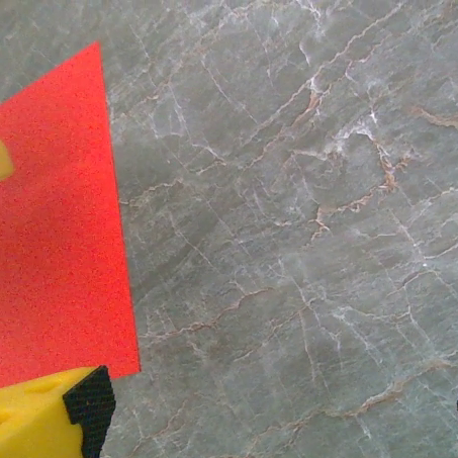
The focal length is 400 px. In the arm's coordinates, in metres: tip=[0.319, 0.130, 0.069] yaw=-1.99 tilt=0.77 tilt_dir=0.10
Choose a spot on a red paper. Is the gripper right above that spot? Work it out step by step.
Red paper: pixel (43, 295)
Where the gripper would land: (351, 363)
Gap right in the image ~ -0.168 m
Gap up in the image ~ 0.027 m
Image right, in the arm's axes = (cos(yaw), sin(yaw)) = (cos(-1.99), sin(-1.99)) = (-0.407, -0.913)
Image up, in the arm's axes = (-sin(yaw), cos(yaw)) = (0.913, -0.407)
Move = gap right * image right + gap up * image up = -0.168 * (-0.407, -0.913) + 0.027 * (0.913, -0.407) = (0.093, 0.142) m
Target = tip + move = (0.319, 0.130) + (0.093, 0.142) = (0.412, 0.272) m
Distance to move = sqrt(0.093**2 + 0.142**2) = 0.170 m
Lined up (within 0.02 m)? 0.170 >= 0.02, so no
